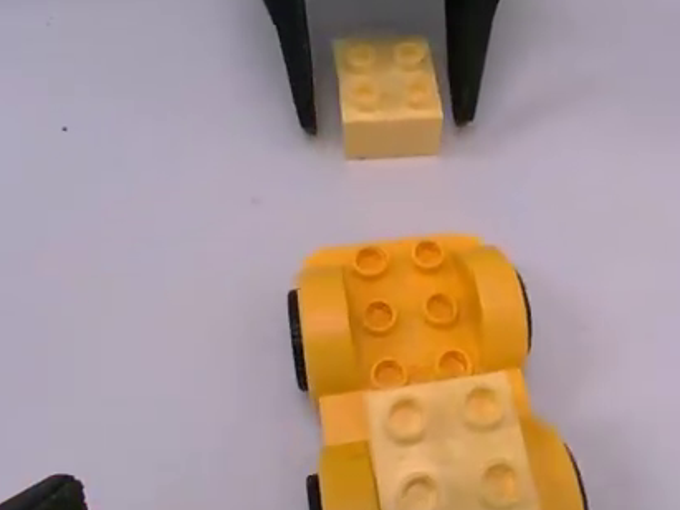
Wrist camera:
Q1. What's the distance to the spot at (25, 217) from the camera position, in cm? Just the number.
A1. 20.9

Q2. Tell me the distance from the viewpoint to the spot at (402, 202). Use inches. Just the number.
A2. 8.3

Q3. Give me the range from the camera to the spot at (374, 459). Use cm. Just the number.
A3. 13.2

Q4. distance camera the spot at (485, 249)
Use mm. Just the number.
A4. 170

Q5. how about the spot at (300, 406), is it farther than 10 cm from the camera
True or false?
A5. true

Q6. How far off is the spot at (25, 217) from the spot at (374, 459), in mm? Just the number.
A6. 140

